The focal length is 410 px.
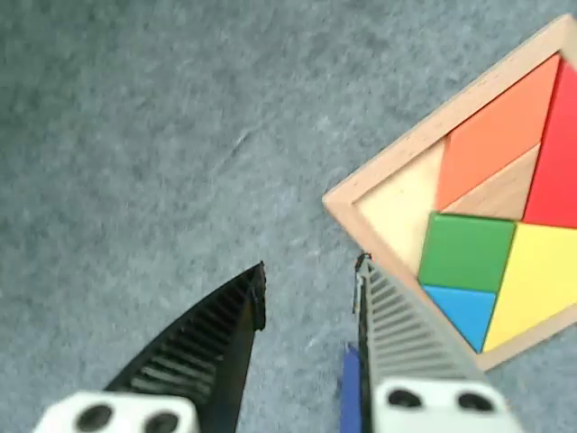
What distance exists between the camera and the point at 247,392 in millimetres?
232

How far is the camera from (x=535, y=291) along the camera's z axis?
18.6 centimetres

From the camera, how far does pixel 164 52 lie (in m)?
0.18

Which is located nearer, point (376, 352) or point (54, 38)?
point (376, 352)

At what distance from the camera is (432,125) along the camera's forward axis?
0.555 ft

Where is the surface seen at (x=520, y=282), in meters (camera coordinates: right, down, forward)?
(0.105, 0.030, 0.185)

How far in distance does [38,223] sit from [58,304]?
0.05m

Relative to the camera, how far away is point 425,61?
0.17 m

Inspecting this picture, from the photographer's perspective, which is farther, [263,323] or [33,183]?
[33,183]

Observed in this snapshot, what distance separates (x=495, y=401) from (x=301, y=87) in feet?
0.47

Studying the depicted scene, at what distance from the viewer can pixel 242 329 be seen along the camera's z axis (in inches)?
4.14

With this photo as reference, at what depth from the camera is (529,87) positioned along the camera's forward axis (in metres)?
0.16

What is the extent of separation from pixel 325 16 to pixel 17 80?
0.482 ft

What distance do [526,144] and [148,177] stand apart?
16.9cm

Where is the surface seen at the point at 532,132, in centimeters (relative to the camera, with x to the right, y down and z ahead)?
(9.8, -3.4, 16.5)

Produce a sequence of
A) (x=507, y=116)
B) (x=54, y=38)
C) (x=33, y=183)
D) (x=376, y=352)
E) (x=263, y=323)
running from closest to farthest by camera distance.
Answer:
1. (x=376, y=352)
2. (x=263, y=323)
3. (x=507, y=116)
4. (x=54, y=38)
5. (x=33, y=183)

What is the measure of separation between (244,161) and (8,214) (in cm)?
13.1

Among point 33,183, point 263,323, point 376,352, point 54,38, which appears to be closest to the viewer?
point 376,352

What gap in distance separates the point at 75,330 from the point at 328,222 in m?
0.16

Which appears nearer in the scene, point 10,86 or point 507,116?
point 507,116

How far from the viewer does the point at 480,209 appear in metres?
0.18

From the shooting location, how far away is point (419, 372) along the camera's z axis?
0.263 feet

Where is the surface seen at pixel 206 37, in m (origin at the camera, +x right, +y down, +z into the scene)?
(-0.036, -0.078, 0.178)
